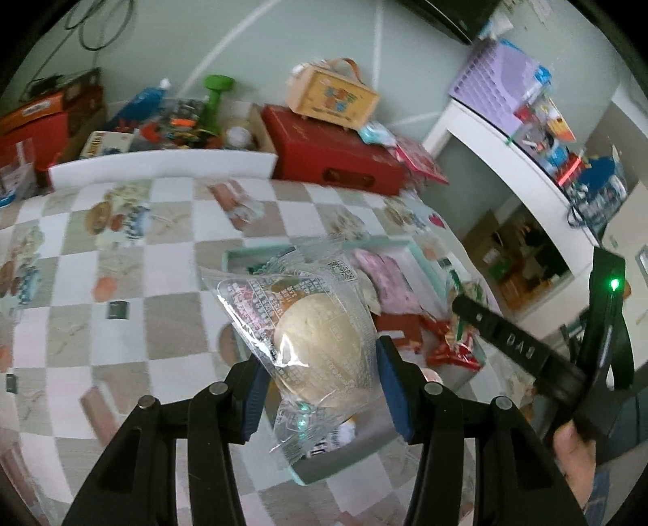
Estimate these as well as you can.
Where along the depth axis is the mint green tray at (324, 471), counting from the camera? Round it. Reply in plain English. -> The mint green tray at (324, 471) has a depth from the camera of 6 inches.
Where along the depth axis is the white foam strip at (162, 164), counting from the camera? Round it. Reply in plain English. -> The white foam strip at (162, 164) has a depth from the camera of 11 inches.
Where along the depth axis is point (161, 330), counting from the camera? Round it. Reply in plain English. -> Point (161, 330) has a depth from the camera of 8 inches.
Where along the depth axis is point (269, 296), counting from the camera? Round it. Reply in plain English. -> Point (269, 296) has a depth from the camera of 4 inches.
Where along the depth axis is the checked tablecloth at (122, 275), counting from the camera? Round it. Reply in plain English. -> The checked tablecloth at (122, 275) has a depth from the camera of 8 inches.
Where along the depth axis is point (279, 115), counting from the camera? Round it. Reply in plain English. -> Point (279, 115) has a depth from the camera of 19 inches.
